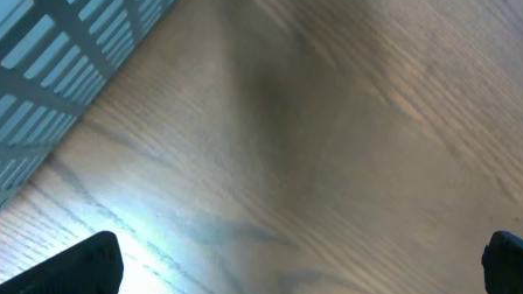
<question>How far must the arm move sideways so the gripper is aligned with the grey slatted basket near (1, 111)? I need it in m.</question>
<answer>left by 0.145 m</answer>
<question>Ignoring left-right and up-down, how far ahead of the fingers along the gripper's axis is the grey slatted basket near (1, 111)? I need it in m.</question>
<answer>approximately 0.096 m</answer>
